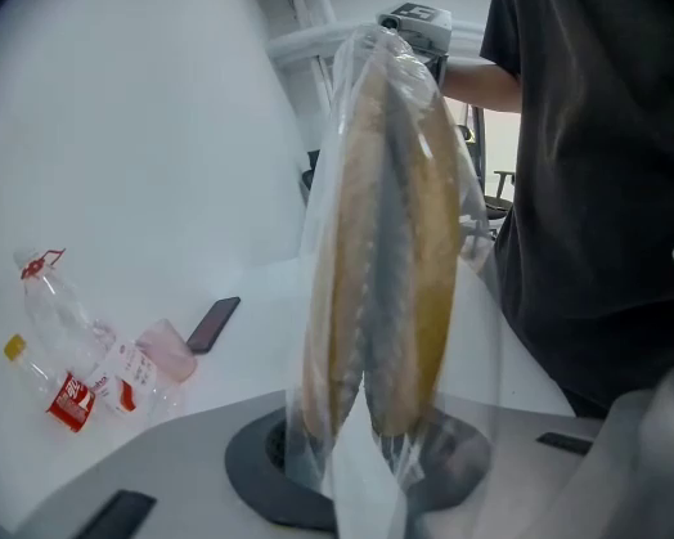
What's the depth of pixel [176, 281] in this frame? Roughly is fine. Tell me briefly.
Maybe 361 millimeters.
Tell me: pixel [264, 171] or pixel [283, 264], which is nearer the camera? Tell me briefly.
Closer: pixel [283, 264]
Pixel [261, 160] is how far from the camera? Roughly is fine. Tell me briefly.
872 millimeters from the camera.
Check which of pixel [498, 201] and pixel [193, 236] is farther from the camera. Answer in a sentence.
Pixel [498, 201] sits farther back.
